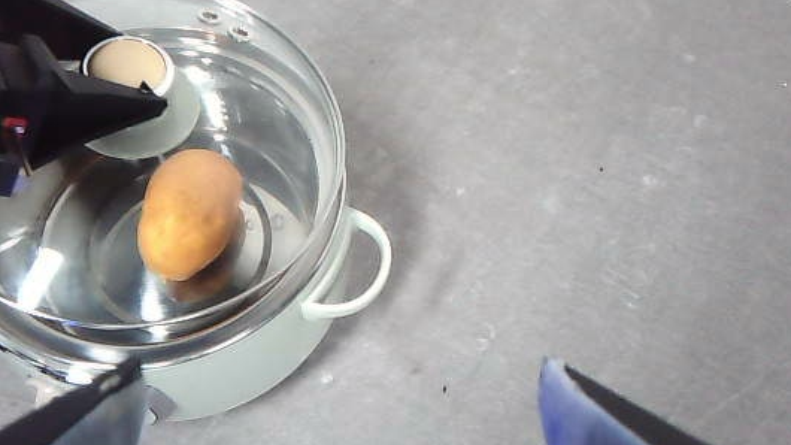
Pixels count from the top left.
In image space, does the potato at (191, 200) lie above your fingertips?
yes
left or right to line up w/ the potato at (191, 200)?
left
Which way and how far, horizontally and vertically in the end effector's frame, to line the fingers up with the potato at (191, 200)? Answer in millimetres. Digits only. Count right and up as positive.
-97, -57
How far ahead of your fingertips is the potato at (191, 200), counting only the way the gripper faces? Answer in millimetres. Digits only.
294
